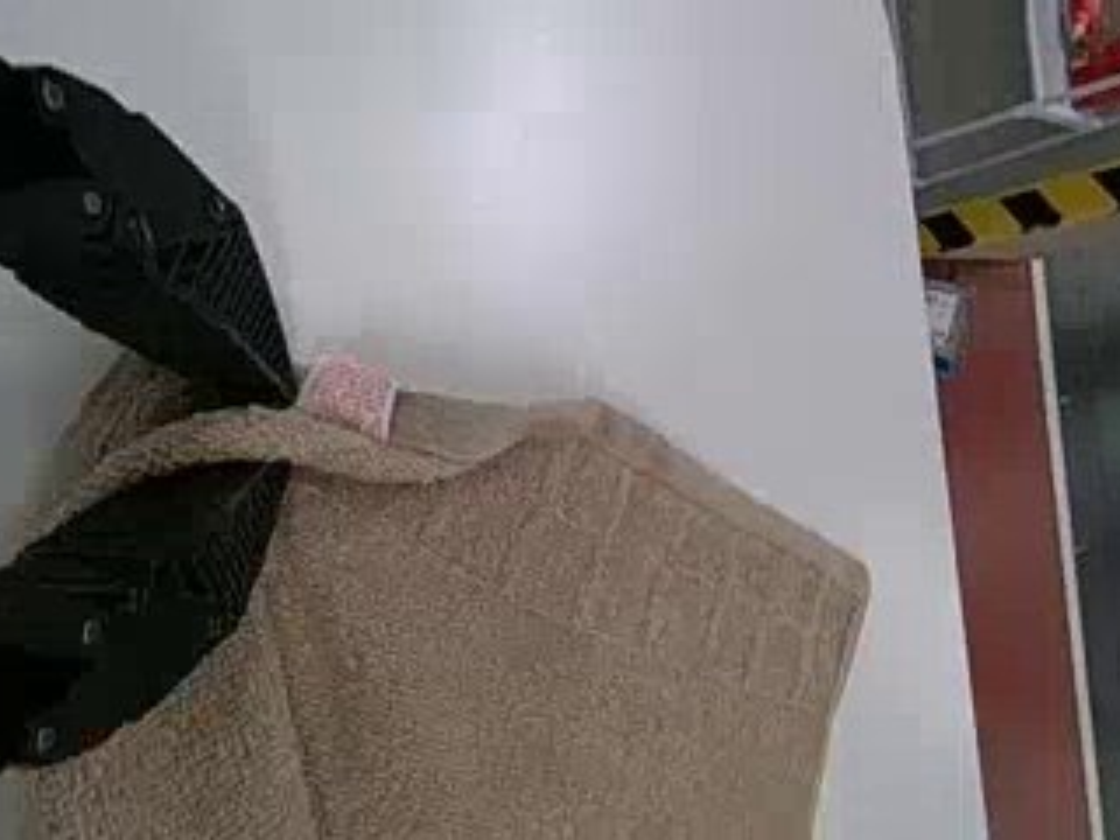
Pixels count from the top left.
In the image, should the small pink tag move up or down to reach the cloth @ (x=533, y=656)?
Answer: Down
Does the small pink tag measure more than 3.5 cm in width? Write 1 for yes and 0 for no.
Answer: 0
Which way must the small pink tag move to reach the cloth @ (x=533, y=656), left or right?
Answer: Right
